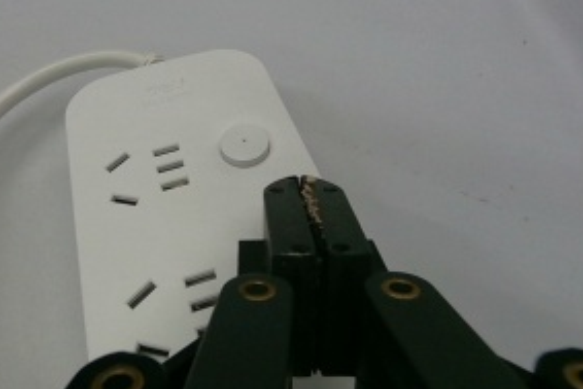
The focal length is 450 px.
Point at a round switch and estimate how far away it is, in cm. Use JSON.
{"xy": [246, 147], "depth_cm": 12.9}
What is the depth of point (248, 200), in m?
0.12
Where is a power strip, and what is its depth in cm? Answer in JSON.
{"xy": [176, 200], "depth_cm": 12.2}
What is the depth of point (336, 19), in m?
0.21
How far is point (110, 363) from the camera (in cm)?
5.9
